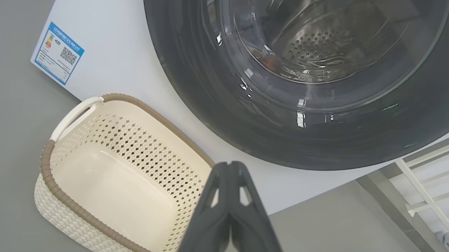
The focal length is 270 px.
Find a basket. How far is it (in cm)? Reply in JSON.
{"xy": [126, 168], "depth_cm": 54.0}
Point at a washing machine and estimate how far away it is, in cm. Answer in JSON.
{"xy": [325, 43], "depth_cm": 39.4}
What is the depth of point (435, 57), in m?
0.339
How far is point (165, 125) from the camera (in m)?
0.499
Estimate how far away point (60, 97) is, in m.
0.515
